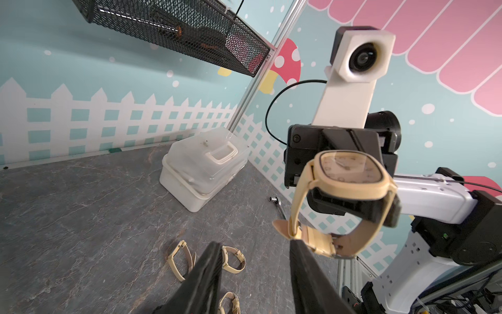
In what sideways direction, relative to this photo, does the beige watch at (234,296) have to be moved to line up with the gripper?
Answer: right
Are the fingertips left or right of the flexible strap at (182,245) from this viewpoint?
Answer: right
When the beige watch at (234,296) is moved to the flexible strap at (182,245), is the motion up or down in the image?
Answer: up
